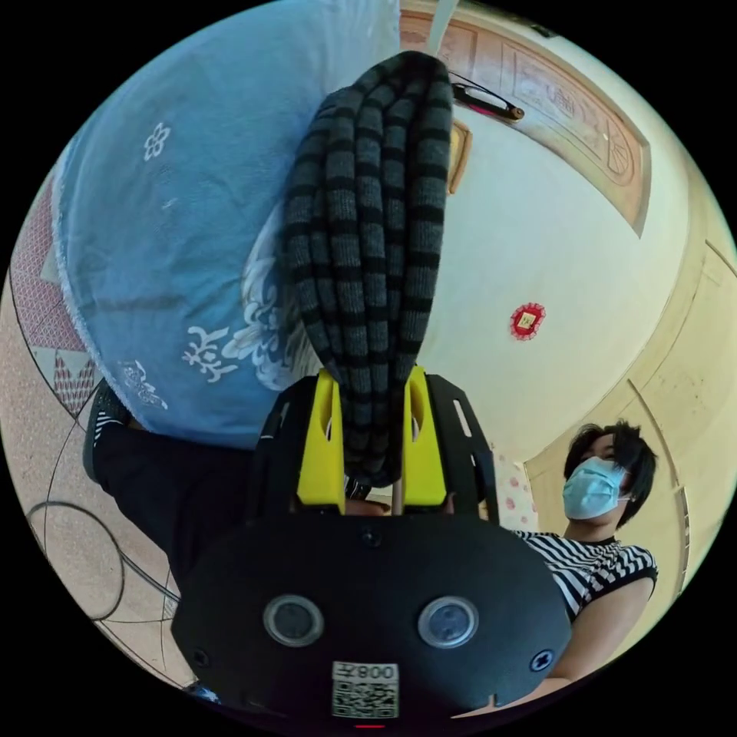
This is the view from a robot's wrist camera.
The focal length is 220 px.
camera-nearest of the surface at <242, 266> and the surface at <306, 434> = surface at <306, 434>
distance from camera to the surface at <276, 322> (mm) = 172
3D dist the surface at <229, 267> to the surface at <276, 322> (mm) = 63
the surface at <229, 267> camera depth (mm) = 118
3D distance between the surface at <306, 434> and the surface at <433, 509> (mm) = 55
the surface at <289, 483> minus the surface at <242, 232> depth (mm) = -43
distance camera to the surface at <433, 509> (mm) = 61
